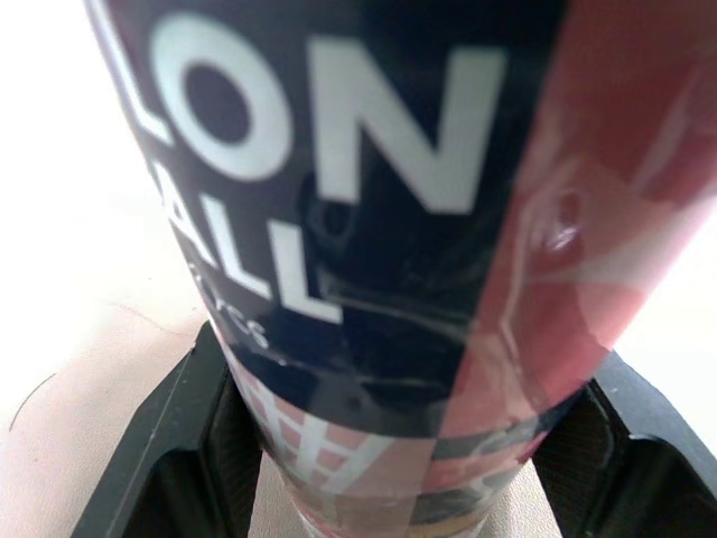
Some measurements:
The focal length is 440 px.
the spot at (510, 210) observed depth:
4.2 cm.
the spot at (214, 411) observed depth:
6.2 cm.
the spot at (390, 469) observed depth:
5.9 cm.
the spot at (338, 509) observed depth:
6.7 cm.
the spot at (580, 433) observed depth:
6.6 cm.
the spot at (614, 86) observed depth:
3.6 cm.
